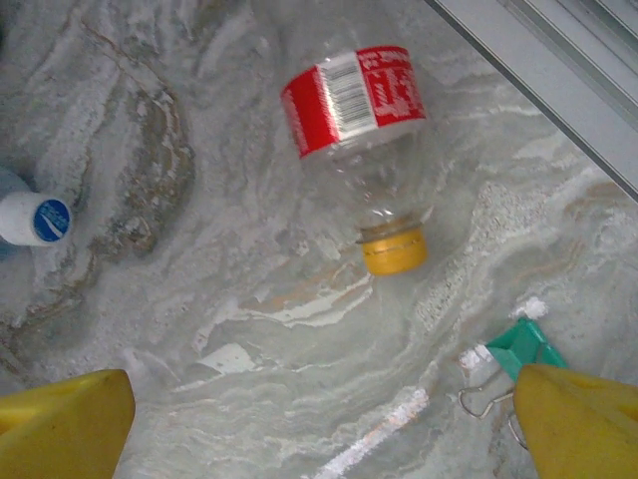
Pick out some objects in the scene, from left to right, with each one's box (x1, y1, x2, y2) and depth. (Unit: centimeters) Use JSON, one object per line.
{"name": "bottle with white cap", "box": [0, 167, 72, 260], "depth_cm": 20.9}
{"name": "clear plastic bottle", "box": [253, 0, 427, 274], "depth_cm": 15.8}
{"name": "green binder clip", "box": [458, 317, 567, 449], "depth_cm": 19.9}

